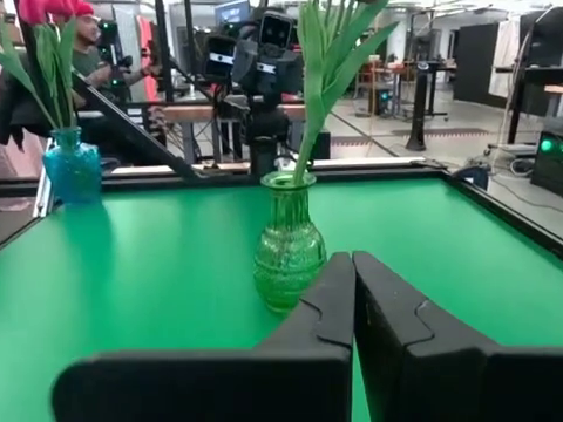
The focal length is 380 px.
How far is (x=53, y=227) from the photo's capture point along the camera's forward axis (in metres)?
0.590

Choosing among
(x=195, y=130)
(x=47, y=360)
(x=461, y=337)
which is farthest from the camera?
(x=195, y=130)

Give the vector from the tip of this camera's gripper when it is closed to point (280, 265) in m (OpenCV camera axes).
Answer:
(-0.018, 0.031, 0.231)

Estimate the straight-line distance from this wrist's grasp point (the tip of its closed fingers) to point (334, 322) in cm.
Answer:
4.3

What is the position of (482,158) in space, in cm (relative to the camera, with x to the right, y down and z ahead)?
(217.1, -56.3, 395.3)

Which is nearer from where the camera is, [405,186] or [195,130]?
[405,186]

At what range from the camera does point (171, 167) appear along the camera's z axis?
0.746 meters

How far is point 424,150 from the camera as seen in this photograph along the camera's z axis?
4347mm

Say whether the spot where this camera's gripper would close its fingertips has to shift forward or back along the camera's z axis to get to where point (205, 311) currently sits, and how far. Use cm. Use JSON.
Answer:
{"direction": "forward", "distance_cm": 27.3}

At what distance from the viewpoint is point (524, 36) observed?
3.457 meters

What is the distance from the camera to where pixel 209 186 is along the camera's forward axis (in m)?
0.756

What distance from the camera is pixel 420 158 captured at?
0.865 meters

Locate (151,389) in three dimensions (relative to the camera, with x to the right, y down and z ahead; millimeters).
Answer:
(-12, 16, 35)

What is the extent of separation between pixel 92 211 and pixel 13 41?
0.925ft

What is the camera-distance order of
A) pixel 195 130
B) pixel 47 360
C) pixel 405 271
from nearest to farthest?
pixel 47 360 → pixel 405 271 → pixel 195 130

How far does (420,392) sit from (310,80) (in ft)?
0.898

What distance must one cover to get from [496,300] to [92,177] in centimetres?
64.8

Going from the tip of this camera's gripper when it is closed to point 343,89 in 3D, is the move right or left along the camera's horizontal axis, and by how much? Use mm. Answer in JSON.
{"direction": "right", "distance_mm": 31}

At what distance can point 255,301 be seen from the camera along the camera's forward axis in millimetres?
393

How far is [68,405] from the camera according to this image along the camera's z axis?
36 millimetres

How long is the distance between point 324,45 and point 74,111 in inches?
22.39

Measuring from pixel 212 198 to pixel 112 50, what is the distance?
1794 mm

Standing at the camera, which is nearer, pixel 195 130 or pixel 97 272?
pixel 97 272

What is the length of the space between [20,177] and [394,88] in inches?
221.09

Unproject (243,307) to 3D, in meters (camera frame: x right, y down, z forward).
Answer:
(-0.037, 0.096, 0.383)

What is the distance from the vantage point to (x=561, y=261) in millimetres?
443

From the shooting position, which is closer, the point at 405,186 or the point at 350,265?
the point at 350,265
